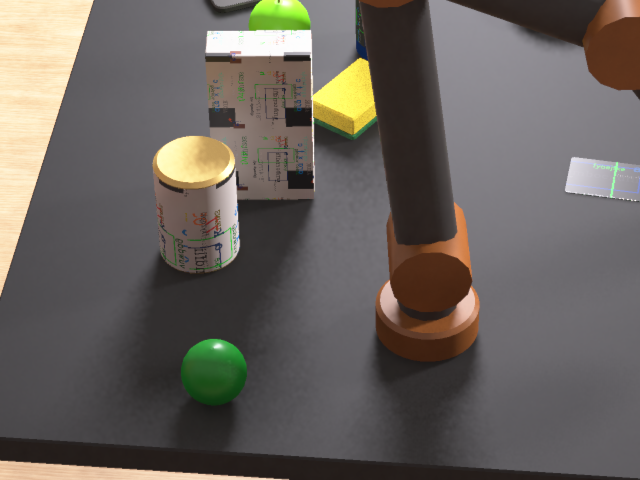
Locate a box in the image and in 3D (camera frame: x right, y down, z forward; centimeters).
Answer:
(264, 109), at (-5.1, -12.0, 195.5)

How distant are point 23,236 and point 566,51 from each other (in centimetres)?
60.4

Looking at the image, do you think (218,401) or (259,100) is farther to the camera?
(259,100)

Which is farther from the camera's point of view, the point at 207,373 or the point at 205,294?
the point at 205,294

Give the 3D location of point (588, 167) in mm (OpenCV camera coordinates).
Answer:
(261, -70, 2055)

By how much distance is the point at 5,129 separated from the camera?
127.87 inches

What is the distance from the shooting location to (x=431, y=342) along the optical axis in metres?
1.839

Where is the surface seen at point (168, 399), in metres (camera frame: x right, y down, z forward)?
(-0.131, 0.138, 1.831)

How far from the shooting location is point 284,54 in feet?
6.284

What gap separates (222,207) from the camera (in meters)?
1.906

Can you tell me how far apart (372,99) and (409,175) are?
0.370 m

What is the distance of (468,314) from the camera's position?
6.082 ft

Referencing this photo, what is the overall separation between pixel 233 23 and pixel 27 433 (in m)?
0.612

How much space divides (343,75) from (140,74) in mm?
215

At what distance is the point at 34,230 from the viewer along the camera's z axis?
2000 millimetres

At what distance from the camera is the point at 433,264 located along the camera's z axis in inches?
70.45

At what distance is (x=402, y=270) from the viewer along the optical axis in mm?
1793

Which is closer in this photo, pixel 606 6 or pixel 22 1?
pixel 606 6

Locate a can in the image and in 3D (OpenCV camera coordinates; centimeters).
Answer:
[196, 204], at (-11.0, -3.2, 189.0)
